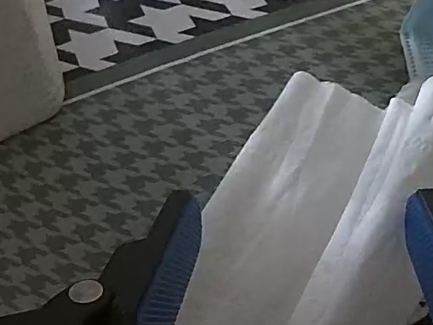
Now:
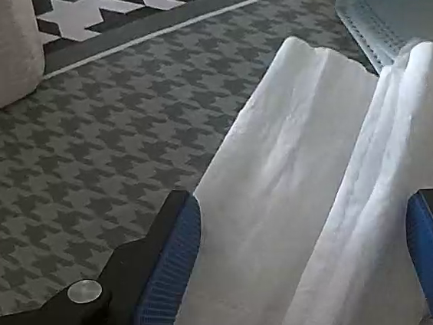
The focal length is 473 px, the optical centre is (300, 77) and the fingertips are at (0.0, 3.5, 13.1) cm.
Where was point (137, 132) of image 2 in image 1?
[149, 155]
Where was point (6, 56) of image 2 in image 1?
[29, 82]
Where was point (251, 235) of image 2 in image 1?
[256, 240]
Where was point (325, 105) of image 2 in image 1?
[328, 131]
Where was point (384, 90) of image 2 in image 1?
[393, 119]
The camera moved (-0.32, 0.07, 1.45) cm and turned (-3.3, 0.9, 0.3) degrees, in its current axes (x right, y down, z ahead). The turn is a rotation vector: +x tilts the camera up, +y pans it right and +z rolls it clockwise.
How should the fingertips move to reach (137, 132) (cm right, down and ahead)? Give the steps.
In image 1: (149, 155)
Lens distortion: small
Corrected for the turn = (149, 155) rotated by (3.3, -0.9, -0.3) degrees = (142, 128)
Parallax in x = 142 - 137 = 5 px, too small to triangulate
Depth by eye ~ 13.2 cm
Right of the camera ~ -4.8 cm
Down from the camera ~ 1.6 cm
Offset = (right, down, depth) - fingertips = (-4.8, 1.6, 13.2) - (0.0, 3.5, 13.1) = (-4.8, -1.9, 0.1) cm
If I closed now, would that point be between the fingertips? maybe
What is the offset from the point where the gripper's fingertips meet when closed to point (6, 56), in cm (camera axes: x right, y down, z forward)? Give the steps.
In image 1: (29, 82)
Lens distortion: too large to triangulate
Depth by eye ~ 11.6 cm
Right of the camera ~ -8.4 cm
Down from the camera ~ -0.6 cm
Offset = (right, down, depth) - fingertips = (-8.4, -0.6, 11.6) - (0.0, 3.5, 13.1) = (-8.4, -4.1, -1.5) cm
If I closed now, would that point be between the fingertips? no
